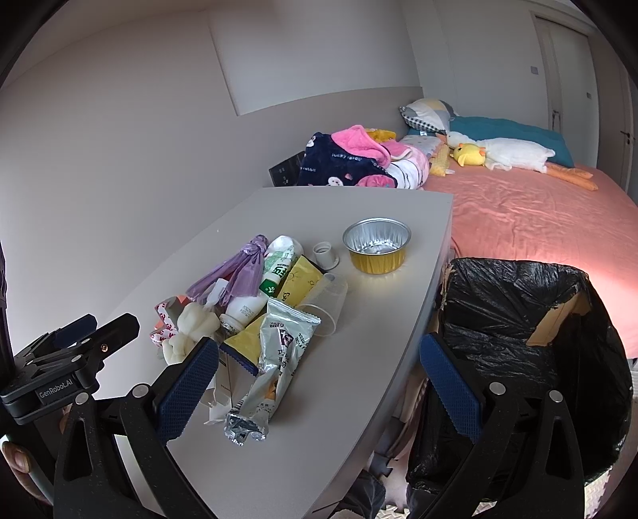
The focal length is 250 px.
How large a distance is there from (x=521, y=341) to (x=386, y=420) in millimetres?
444

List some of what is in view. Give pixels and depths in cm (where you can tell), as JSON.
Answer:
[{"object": "clear plastic cup", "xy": [329, 304]}, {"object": "silver snack wrapper", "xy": [279, 359], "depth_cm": 20.4}, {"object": "yellow packet", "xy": [297, 278], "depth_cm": 26.1}, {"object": "black-lined bin", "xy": [518, 319], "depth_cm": 37.3}, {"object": "grey table", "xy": [359, 399], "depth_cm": 17.5}, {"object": "foil cup", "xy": [377, 244], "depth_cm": 32.0}]

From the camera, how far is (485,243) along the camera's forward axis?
678 millimetres

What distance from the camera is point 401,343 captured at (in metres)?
0.21

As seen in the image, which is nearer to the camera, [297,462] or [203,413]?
[297,462]

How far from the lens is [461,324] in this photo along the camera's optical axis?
435mm

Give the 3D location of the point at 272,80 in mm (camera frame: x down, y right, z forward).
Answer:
(-566, -143, 564)

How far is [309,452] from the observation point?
0.15 metres

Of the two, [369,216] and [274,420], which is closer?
[274,420]

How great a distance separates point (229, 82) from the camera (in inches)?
18.16

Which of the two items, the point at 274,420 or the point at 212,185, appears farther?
the point at 212,185

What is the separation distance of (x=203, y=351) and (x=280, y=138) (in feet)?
2.34

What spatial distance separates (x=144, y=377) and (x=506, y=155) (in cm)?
174.8

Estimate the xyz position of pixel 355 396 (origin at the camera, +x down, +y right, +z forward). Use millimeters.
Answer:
(103, 29, 179)

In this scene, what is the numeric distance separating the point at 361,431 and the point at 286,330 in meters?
0.11

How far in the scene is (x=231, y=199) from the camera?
57.5 cm

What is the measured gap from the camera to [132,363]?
0.829ft

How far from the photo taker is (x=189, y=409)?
0.230 ft
